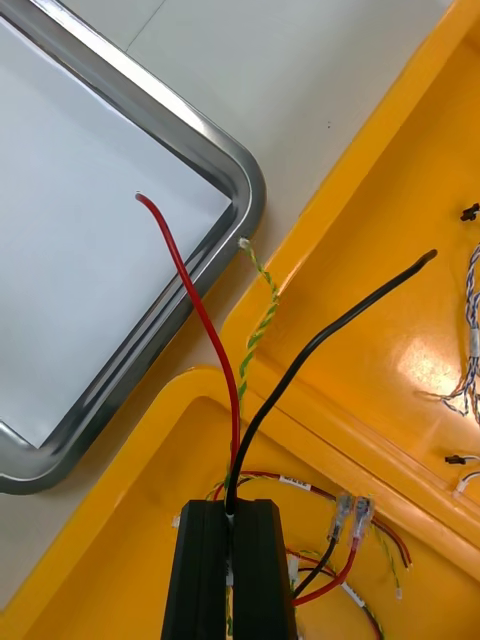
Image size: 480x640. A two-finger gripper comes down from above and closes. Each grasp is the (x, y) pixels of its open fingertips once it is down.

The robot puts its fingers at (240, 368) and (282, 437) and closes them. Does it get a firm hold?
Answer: No

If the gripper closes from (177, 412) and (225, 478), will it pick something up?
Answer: No

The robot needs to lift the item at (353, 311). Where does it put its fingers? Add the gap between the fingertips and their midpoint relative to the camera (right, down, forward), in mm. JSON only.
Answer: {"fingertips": [[335, 290], [359, 332]], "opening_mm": 29, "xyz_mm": [69, -5, 234]}

